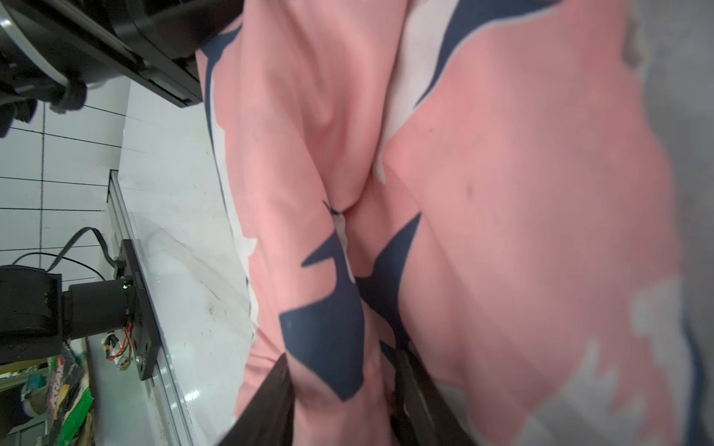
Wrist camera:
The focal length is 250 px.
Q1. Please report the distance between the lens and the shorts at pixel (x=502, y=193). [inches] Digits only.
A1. 2.4

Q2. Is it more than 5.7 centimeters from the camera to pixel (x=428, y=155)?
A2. Yes

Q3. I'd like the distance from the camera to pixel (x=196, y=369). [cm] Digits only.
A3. 26.1

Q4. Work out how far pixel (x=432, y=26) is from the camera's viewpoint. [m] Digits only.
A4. 0.064

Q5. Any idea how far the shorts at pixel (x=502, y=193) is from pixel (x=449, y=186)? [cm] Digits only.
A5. 1.3

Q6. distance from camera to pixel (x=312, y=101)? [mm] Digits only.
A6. 77

